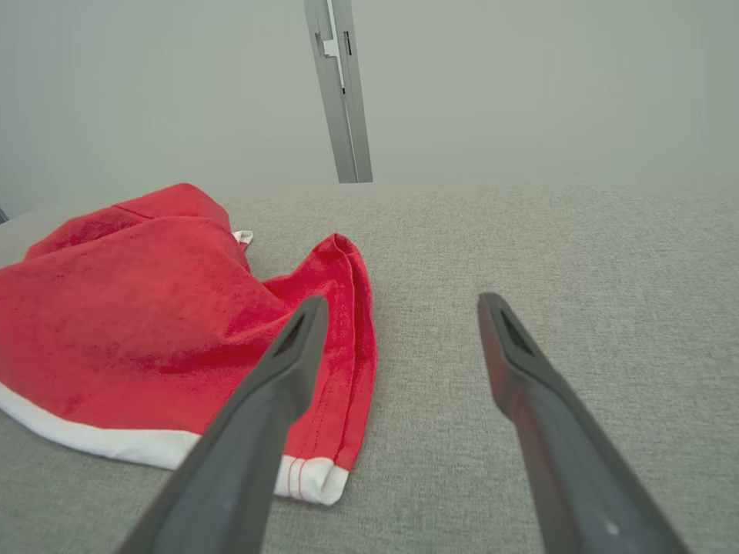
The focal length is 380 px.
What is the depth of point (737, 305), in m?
0.228
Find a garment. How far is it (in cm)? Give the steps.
Pixel: (113, 333)
Edges: (135, 461), (196, 188)
Size in pixels = √((196 − 135)² + (461 − 188)²) = 280 px
Physical size ≈ 15.8 cm
Distance = focal length × physical size / size in pixels = 380 × 15.8 / 280 = 21.4 cm
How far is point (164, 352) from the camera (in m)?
0.208
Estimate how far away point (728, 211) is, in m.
0.320
